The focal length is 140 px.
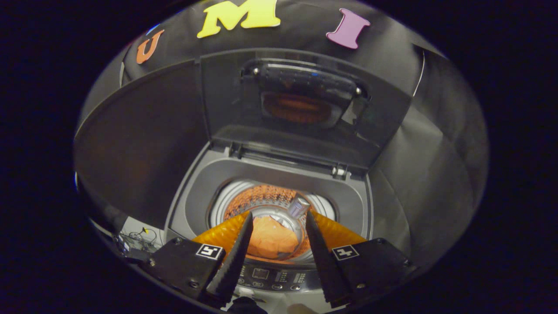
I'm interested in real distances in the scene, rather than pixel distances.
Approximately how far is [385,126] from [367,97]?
0.073 metres

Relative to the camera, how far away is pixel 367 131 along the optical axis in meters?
0.210

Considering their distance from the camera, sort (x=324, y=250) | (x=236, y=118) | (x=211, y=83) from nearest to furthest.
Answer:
1. (x=324, y=250)
2. (x=211, y=83)
3. (x=236, y=118)

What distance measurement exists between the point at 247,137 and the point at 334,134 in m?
0.163

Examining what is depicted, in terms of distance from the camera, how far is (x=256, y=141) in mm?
272

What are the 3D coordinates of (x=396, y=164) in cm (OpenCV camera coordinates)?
(43.8, 2.6, 41.1)

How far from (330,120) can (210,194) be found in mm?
285

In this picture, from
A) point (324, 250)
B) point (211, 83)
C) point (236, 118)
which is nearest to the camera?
point (324, 250)

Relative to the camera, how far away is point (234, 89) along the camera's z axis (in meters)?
0.195

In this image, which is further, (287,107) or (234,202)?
(234,202)

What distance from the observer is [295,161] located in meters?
0.273

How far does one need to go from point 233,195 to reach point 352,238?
25.7 centimetres

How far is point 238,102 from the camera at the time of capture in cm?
21.7

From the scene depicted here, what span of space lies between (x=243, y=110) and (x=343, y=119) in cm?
17.2

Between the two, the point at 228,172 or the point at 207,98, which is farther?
the point at 228,172

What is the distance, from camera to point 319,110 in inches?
8.04

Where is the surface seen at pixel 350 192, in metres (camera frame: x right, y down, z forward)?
(0.127, 0.072, 0.238)

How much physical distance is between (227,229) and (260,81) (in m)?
0.219

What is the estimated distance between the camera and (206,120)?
9.94 inches

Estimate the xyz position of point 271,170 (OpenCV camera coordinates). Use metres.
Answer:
(-0.021, 0.024, 0.258)

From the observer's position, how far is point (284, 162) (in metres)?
0.270

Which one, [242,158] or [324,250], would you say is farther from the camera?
[242,158]

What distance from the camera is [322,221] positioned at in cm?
11.7
